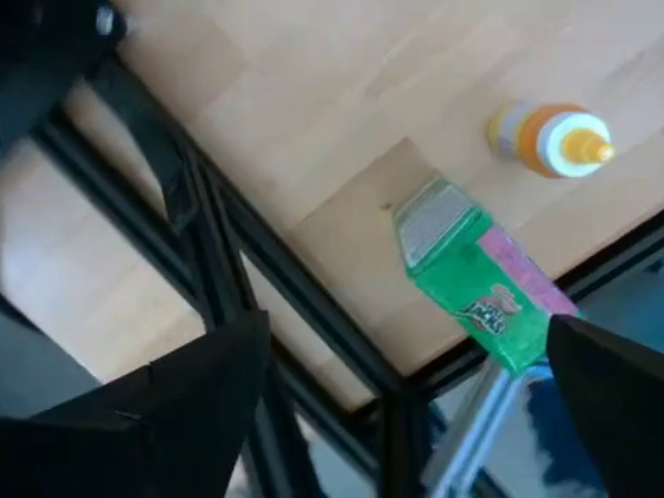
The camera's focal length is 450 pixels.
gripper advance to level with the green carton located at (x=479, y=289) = 2.8 in
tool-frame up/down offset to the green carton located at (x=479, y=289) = Down: 0.8 in
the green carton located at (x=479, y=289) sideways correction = Right: 1.4 in
